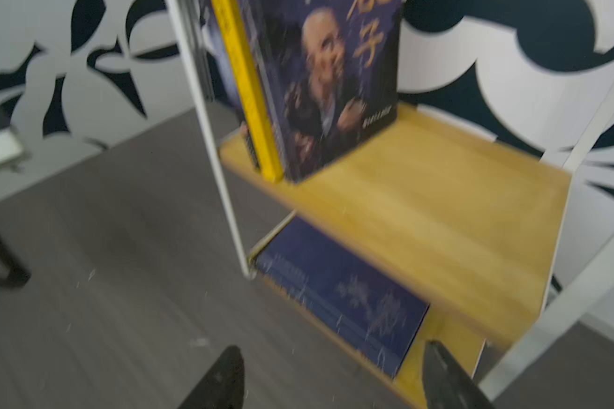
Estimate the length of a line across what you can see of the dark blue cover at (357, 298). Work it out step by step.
Real size ≈ 18.6 cm
Opposite edges: (277, 234), (411, 342)
Apparent size = sqrt((411 - 277)^2 + (342 - 234)^2) = 172 px
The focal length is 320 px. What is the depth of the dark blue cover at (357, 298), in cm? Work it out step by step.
Distance from the camera = focal length * real size / apparent size = 320 * 18.6 / 172 = 34.6 cm
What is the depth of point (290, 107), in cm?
24.9
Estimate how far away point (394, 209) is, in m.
0.261
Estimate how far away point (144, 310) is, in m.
0.401
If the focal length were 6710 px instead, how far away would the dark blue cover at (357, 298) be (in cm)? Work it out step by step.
Distance from the camera = focal length * real size / apparent size = 6710 * 18.6 / 172 = 725.6 cm
